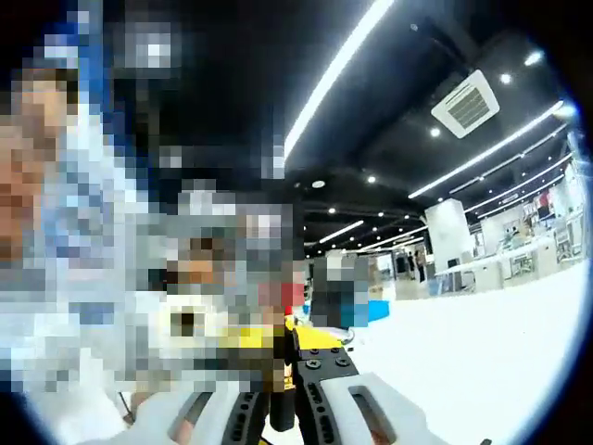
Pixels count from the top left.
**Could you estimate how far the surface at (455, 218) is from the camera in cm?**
474 cm

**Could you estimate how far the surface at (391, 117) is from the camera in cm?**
231 cm

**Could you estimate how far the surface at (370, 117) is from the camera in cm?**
236 cm

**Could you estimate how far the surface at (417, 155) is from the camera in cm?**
312 cm

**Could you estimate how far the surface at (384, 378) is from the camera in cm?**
31 cm

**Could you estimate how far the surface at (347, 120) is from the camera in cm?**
245 cm

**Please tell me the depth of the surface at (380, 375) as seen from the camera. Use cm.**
33 cm

